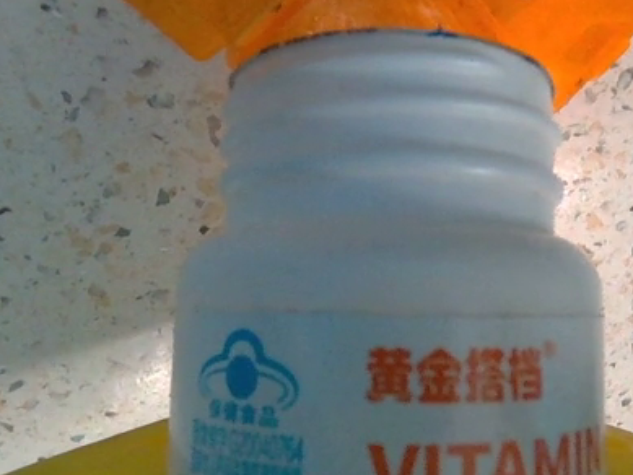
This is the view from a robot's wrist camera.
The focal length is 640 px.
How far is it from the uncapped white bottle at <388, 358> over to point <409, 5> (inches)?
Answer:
About 2.0 inches.
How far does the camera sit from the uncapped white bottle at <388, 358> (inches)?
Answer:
About 2.0 inches.
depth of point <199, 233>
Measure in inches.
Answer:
About 4.3 inches.
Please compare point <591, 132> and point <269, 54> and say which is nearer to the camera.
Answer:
Point <269, 54>.
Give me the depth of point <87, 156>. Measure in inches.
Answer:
About 4.0 inches.
